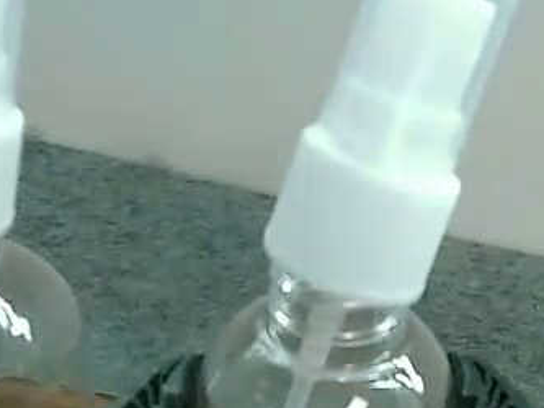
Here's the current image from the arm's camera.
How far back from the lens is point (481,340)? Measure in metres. 0.257m
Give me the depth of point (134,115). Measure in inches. 13.8in
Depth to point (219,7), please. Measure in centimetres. 31.3cm
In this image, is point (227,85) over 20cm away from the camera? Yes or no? Yes
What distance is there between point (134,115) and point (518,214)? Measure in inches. 7.1in
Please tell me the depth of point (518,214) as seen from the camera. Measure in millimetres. 309mm
